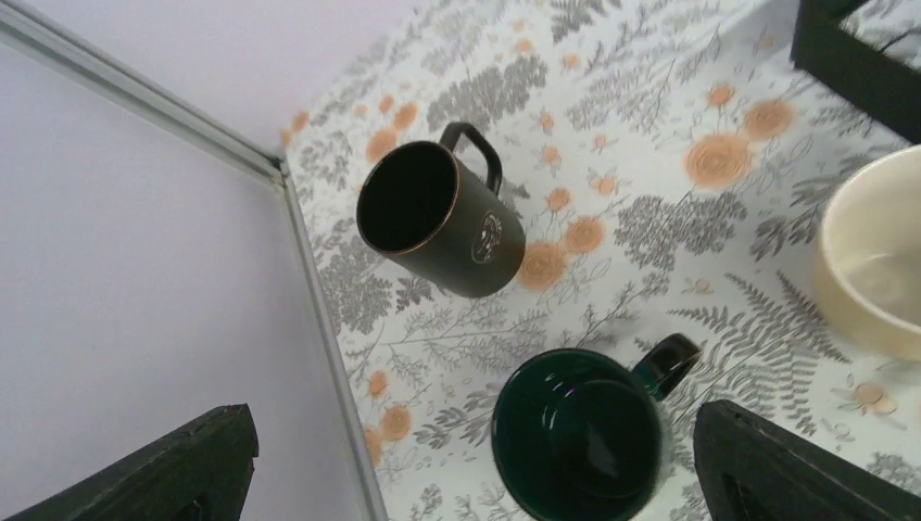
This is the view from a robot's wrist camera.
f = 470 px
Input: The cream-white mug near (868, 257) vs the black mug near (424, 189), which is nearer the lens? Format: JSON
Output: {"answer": "cream-white mug"}
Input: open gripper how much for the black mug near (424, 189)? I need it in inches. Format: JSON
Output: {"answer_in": 3.6}
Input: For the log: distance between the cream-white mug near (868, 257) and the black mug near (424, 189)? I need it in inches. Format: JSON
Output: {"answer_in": 10.9}
